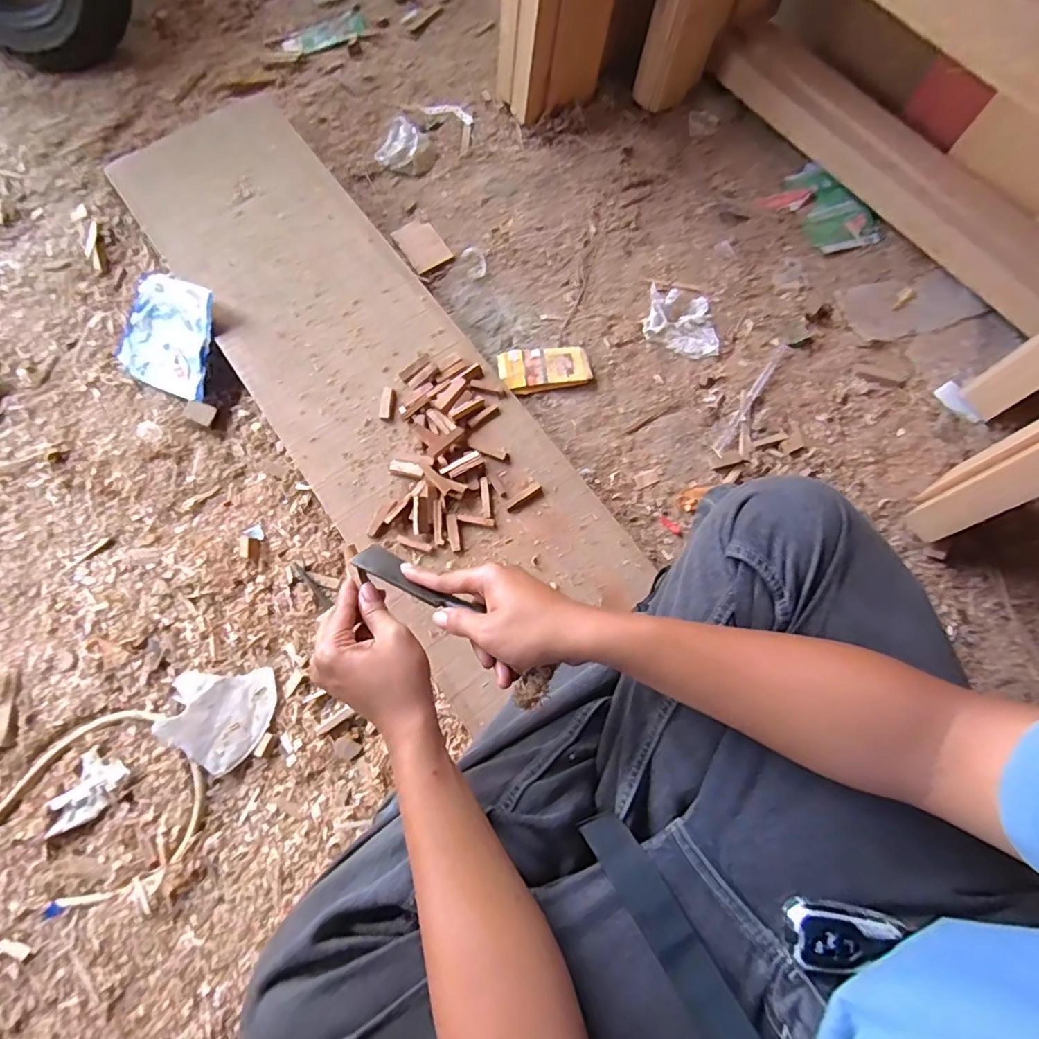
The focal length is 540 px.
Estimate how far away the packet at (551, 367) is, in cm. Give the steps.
Edge pixels: (498, 375), (589, 360)
True size ≈ 12.6 cm
Size in pixels = sqrt((589 - 498)^2 + (375 - 360)^2) = 92 px
Distance from the camera = focal length * true size / size in pixels = 540 * 12.6 / 92 = 74.0 cm
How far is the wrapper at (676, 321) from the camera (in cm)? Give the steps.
Edge pixels: (642, 330), (716, 330)
True size ≈ 10.5 cm
Size in pixels = 716 - 642 = 74 px
Distance from the camera = focal length * true size / size in pixels = 540 * 10.5 / 74 = 76.6 cm
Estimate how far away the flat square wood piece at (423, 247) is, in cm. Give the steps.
Edge pixels: (406, 223), (438, 268)
True size ≈ 8.5 cm
Size in pixels = sqrt((438 - 406)^2 + (268 - 223)^2) = 55 px
Distance from the camera = focal length * true size / size in pixels = 540 * 8.5 / 55 = 83.5 cm
